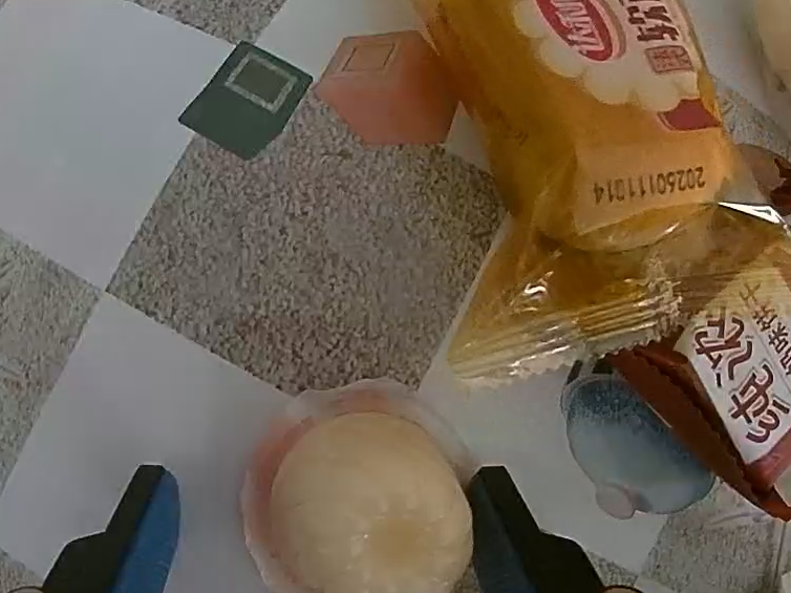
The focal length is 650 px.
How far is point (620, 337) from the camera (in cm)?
10.7
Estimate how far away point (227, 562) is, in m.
0.124
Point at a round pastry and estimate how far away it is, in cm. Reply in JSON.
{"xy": [369, 511], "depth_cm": 10.0}
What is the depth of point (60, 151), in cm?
13.3
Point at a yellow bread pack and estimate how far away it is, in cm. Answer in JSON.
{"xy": [550, 4], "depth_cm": 9.7}
